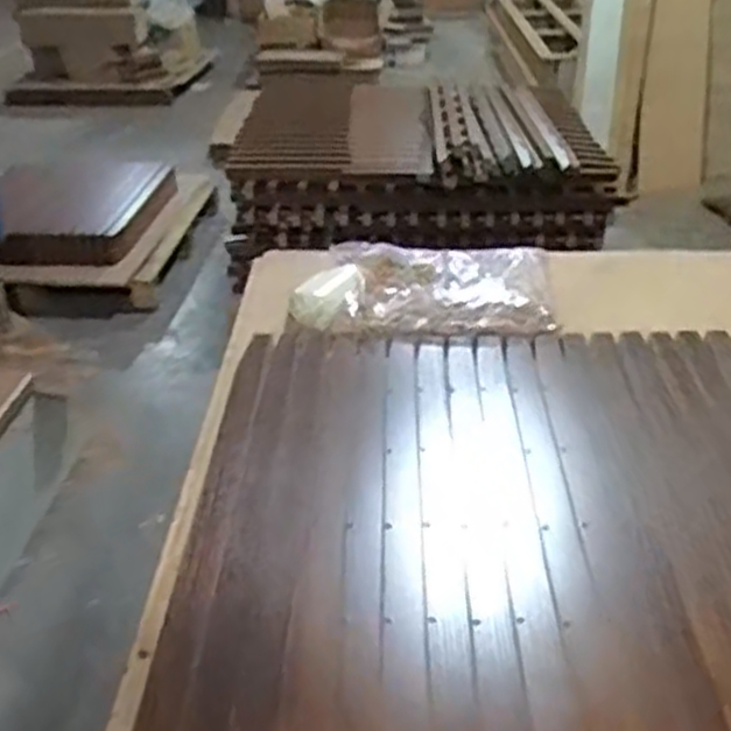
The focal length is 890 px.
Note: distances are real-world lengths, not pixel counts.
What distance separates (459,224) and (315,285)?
1.432 meters

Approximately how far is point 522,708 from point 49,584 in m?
1.598

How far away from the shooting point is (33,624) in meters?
1.930

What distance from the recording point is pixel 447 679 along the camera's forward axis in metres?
0.744

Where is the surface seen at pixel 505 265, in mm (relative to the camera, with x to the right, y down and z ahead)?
(211, -151, 1348)

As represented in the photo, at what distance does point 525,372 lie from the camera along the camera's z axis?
1.169 metres

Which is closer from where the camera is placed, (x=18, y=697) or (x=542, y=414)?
(x=542, y=414)

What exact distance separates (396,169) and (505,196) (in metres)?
0.332

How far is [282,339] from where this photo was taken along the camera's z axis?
4.051 feet

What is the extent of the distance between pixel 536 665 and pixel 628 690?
3.01 inches

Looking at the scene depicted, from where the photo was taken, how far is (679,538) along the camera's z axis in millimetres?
896

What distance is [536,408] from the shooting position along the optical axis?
3.590 feet

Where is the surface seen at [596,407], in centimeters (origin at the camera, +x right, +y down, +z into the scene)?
(28.2, 5.1, 109.1)

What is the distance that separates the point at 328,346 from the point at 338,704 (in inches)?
23.31

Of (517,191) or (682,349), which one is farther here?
(517,191)

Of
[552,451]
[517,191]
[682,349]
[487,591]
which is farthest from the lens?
[517,191]

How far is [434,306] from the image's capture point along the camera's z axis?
126.6cm

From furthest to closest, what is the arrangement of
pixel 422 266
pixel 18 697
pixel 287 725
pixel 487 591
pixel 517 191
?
1. pixel 517 191
2. pixel 18 697
3. pixel 422 266
4. pixel 487 591
5. pixel 287 725

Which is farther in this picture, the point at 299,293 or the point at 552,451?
the point at 299,293

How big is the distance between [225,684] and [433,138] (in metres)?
2.096

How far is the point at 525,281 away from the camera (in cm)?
131.5

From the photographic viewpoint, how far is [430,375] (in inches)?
45.89

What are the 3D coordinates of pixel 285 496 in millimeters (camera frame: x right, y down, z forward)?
(-87, 140, 954)
